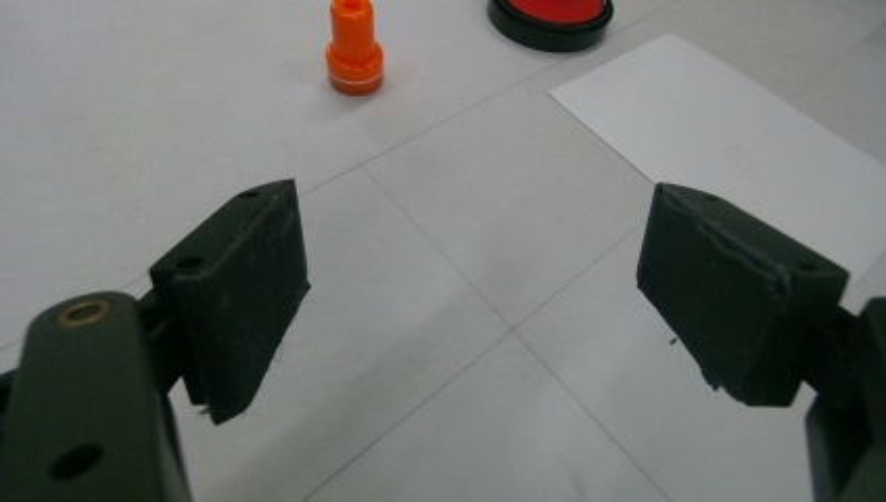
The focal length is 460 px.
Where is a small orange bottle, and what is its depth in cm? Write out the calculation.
Location: (356, 55)
Edge pixels: (329, 48), (379, 48)
Size in the image = 379 − 329 = 50 px
Real size ≈ 2.2 cm
Depth = focal length × real size / size in the image = 460 × 2.2 / 50 = 20.2 cm
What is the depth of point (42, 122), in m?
0.185
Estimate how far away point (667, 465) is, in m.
0.138
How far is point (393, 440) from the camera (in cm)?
13.4
